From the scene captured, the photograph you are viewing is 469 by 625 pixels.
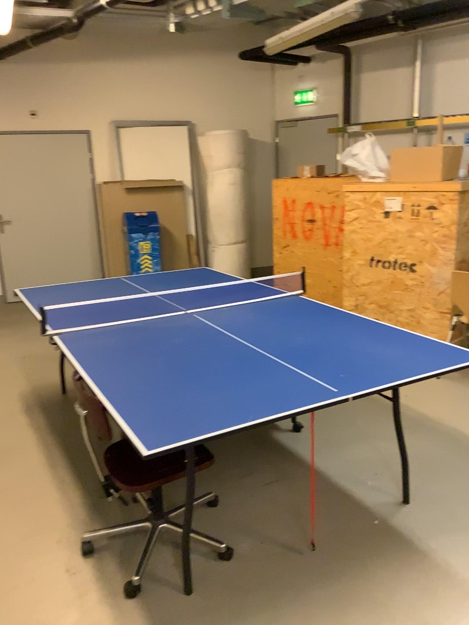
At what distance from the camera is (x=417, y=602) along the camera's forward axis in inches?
78.2

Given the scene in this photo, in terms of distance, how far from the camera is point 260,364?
2281mm

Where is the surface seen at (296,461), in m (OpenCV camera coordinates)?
(0.33, 0.81, 2.96)

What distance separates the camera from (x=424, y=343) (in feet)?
8.24

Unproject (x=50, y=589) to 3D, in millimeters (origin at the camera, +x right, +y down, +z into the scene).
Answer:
(-706, 1062, 2095)

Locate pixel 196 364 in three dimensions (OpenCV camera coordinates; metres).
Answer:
(-0.16, 0.22, 2.30)

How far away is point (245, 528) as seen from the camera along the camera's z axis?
2404 mm

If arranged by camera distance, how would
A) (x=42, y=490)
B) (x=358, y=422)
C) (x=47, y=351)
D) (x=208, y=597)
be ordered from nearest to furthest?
(x=208, y=597) < (x=42, y=490) < (x=358, y=422) < (x=47, y=351)

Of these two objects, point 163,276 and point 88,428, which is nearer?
point 88,428

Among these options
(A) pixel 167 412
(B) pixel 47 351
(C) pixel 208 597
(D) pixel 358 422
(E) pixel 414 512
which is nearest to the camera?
(A) pixel 167 412

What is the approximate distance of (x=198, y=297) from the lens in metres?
3.30

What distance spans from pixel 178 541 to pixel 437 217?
3.03 meters

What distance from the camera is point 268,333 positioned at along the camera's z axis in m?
2.68

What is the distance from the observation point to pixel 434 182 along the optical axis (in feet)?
13.4

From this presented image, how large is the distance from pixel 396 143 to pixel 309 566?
3.37m

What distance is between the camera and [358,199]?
4.58 metres

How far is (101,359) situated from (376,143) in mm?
3116

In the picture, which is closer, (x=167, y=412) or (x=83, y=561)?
(x=167, y=412)

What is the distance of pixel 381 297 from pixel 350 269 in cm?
39

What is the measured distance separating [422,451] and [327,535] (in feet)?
3.13

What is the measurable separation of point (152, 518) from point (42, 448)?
44.5 inches

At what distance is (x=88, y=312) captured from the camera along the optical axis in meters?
2.93

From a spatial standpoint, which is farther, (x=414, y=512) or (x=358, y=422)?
(x=358, y=422)
